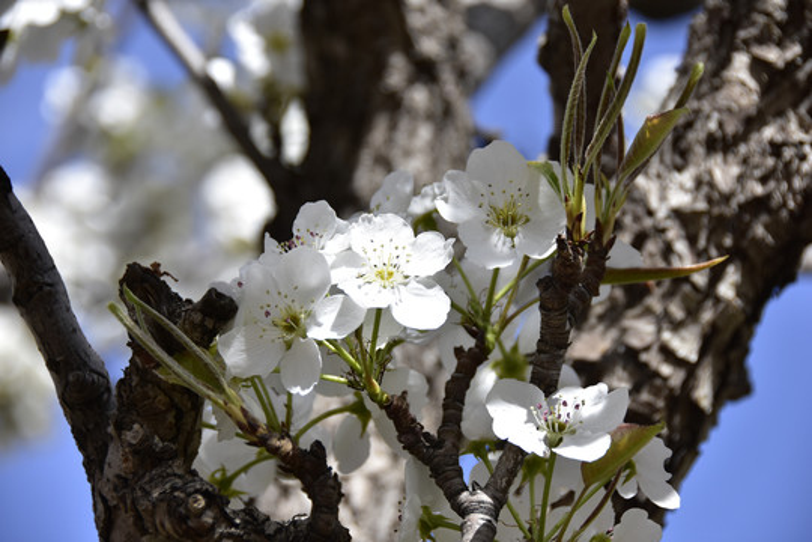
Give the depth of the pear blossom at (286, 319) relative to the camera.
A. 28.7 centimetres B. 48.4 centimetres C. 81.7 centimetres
A
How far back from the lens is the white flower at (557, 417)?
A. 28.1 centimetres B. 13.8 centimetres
A
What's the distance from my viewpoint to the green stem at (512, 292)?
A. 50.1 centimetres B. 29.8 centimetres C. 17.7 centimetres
B
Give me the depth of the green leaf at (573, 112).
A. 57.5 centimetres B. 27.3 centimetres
B
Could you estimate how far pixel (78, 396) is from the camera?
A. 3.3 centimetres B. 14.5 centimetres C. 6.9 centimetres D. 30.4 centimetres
D
